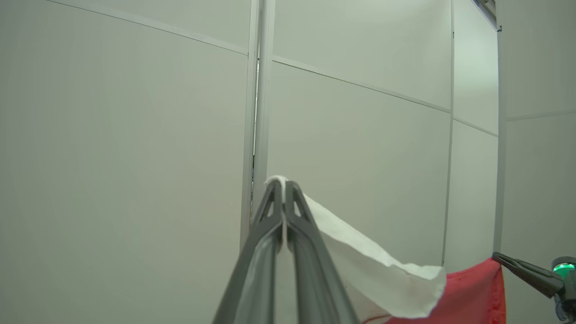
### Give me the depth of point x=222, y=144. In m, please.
0.602 m

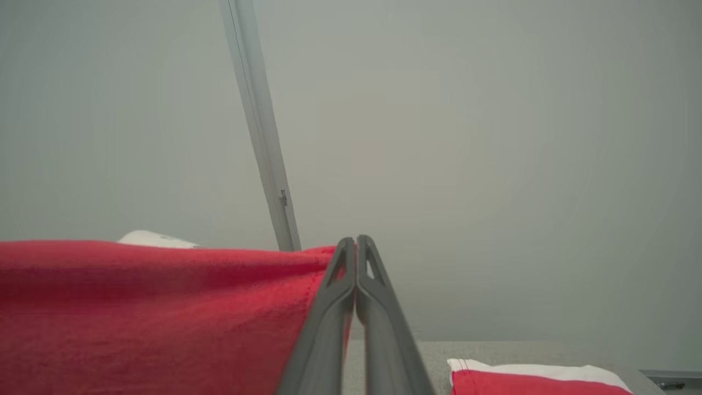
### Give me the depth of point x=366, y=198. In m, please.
0.523 m

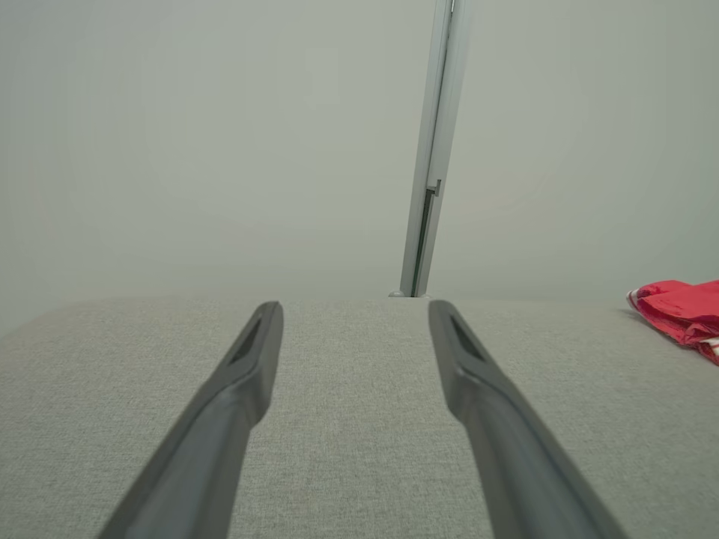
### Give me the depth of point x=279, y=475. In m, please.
0.232 m

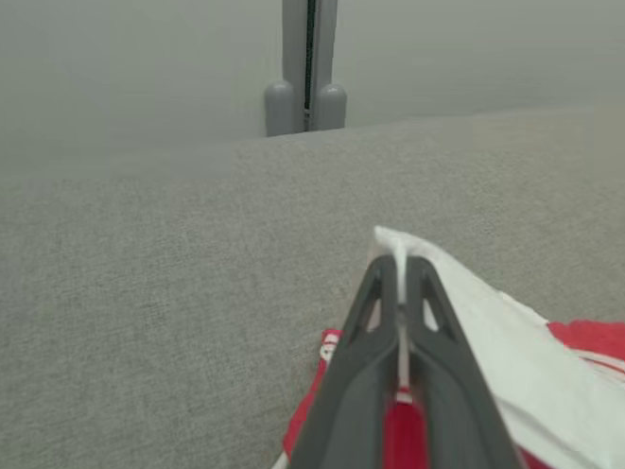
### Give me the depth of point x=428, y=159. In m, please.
0.316 m

